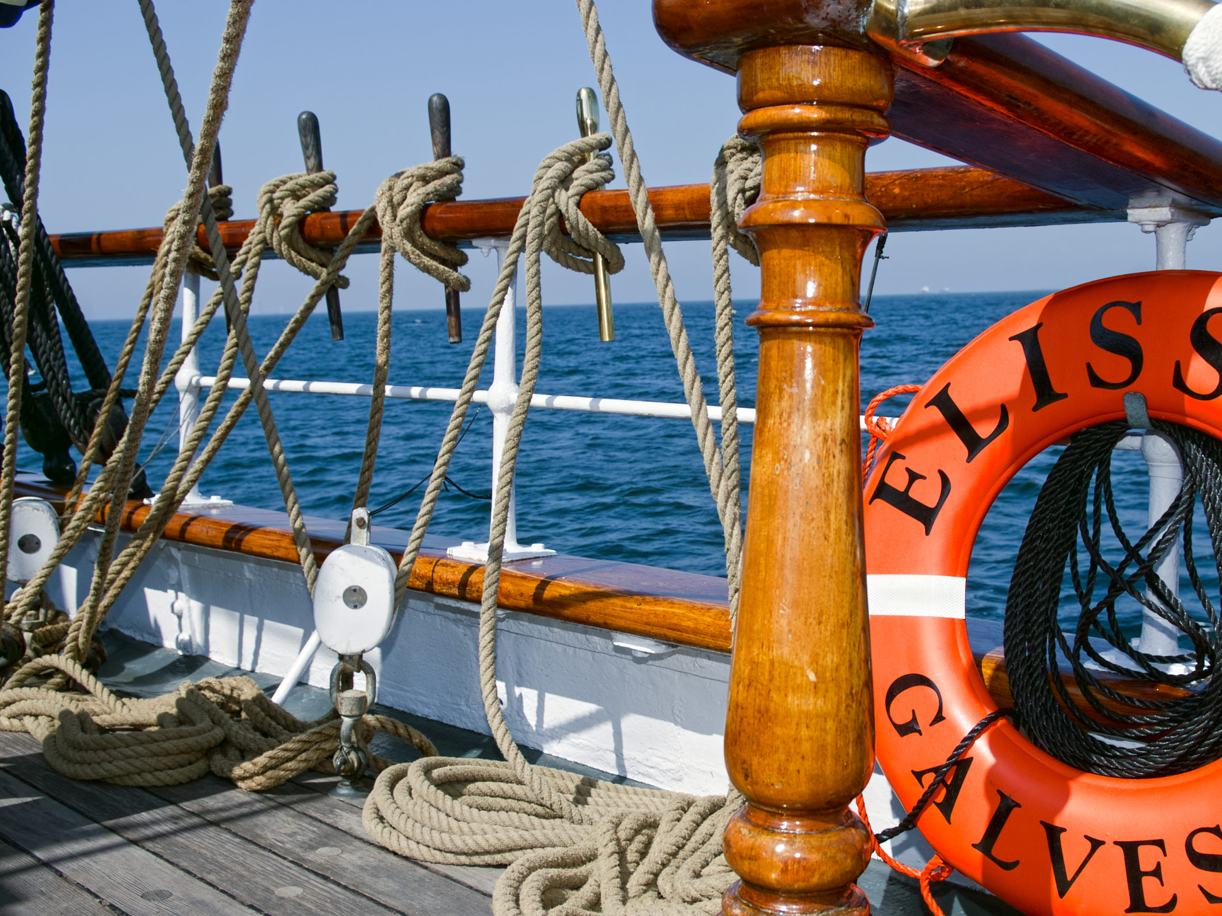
How far is the black coiled rope at (1137,581) located from the white pulley block at (354,597)? A rough figure will do. Don't use digits. Four feet
From where this photo was taken, how far away is the white pulley block at (354,597)? A rough figure will do. Don't use digits. Eight feet
Is the brass rod at (598,263) farther from the camera than the black coiled rope at (1137,581), or is it the other way around? The brass rod
i wonder if the white pulley block at (354,597) is wider than 0.3 feet
(Y/N) Y
